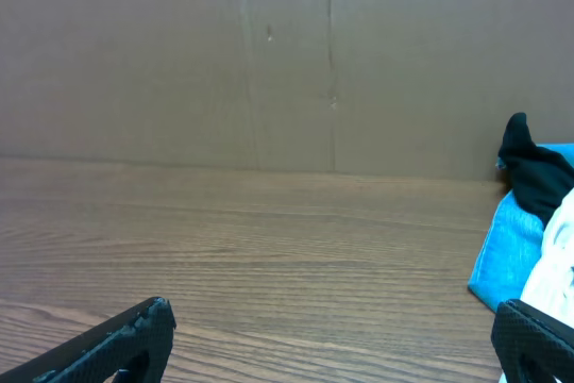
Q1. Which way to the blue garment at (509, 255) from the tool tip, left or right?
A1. right

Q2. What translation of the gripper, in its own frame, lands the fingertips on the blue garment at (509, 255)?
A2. 20.4 centimeters right; 16.4 centimeters down; 26.2 centimeters forward

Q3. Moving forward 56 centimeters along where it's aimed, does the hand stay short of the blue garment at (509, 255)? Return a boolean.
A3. false

